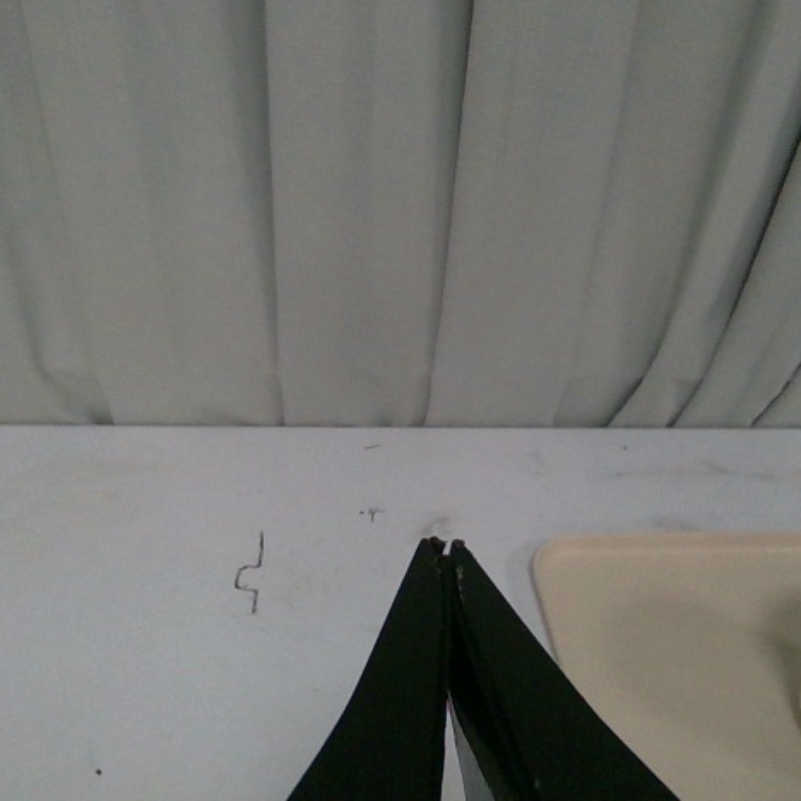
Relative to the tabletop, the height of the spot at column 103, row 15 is 12.4 inches.
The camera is 12.6 inches above the tabletop.
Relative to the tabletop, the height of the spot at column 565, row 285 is 5.8 inches.
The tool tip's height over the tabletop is 9.9 inches.
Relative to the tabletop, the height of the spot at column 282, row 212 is 7.9 inches.
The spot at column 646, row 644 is 0.0 inches above the tabletop.
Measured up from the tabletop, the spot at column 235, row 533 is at 0.0 inches.
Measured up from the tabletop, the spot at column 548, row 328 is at 4.4 inches.
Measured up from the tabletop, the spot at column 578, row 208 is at 8.1 inches.
